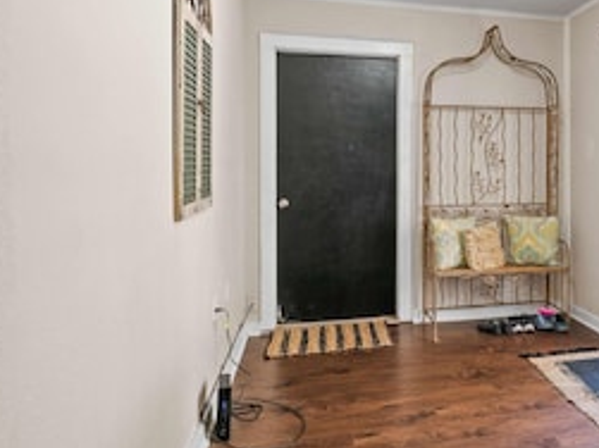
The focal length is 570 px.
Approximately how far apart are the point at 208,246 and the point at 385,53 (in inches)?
78.4

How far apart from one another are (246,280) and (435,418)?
186cm

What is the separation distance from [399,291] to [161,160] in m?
2.58

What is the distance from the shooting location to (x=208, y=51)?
2.71 meters

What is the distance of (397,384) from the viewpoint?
9.96 ft

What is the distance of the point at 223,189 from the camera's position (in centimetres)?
328

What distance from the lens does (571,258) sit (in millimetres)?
3864

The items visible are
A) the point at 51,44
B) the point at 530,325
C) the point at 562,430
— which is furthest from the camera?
the point at 530,325

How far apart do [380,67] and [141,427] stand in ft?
9.67

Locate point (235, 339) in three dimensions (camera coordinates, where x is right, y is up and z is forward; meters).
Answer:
(-0.31, -0.66, 3.71)

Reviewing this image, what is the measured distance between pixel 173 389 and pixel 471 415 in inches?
50.9

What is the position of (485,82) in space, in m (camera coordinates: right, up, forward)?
(1.40, 1.07, 3.98)

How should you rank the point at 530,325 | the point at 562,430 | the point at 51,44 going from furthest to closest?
the point at 530,325 → the point at 562,430 → the point at 51,44

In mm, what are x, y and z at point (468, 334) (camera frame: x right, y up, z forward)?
(1176, -751, 3791)

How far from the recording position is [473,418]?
8.39ft

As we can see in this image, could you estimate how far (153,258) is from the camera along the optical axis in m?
1.89

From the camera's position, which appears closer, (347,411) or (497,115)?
(347,411)

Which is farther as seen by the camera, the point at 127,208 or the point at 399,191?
the point at 399,191

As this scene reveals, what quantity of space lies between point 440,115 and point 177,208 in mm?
2476

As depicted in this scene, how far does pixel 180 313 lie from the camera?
225cm

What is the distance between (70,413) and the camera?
1.31m

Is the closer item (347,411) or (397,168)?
(347,411)

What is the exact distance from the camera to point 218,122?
3077 mm
